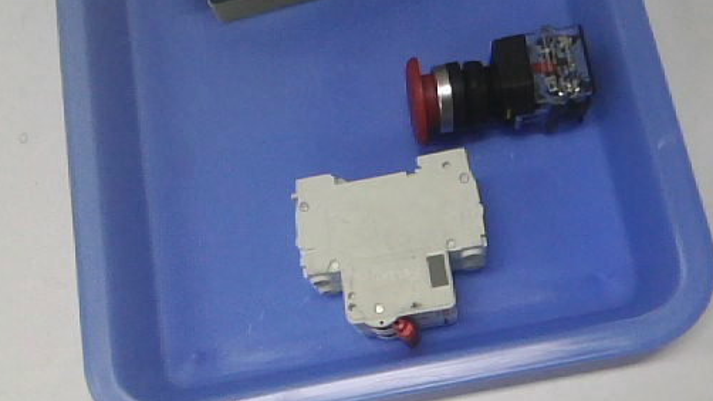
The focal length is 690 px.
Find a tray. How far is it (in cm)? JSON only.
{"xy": [198, 115], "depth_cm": 35.0}
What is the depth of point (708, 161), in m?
0.316
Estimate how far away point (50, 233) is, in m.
0.352
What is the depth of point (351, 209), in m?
0.287
